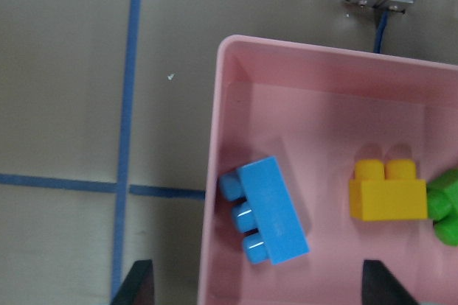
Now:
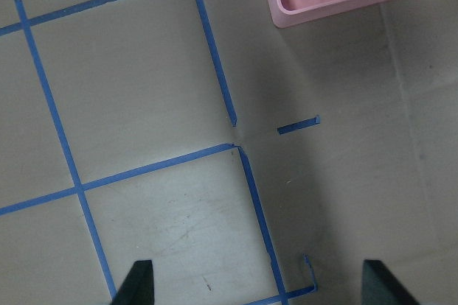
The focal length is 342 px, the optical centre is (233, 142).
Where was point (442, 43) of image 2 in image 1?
out of view
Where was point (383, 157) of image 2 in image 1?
out of view
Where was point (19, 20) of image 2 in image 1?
out of view
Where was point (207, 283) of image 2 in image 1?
out of view
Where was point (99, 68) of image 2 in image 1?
out of view
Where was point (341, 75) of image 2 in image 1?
out of view
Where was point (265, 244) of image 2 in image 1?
out of view
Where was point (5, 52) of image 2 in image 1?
out of view
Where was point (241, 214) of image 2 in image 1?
out of view
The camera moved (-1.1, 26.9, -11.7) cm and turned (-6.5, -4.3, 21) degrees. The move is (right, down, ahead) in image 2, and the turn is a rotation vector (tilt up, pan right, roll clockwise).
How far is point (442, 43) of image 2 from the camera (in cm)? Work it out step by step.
Match in image 1: out of view, so can't triangulate
Depth by eye ~ 47.5 cm
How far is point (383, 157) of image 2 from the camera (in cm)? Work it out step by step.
Match in image 1: out of view, so can't triangulate
Depth by eye ~ 48.8 cm
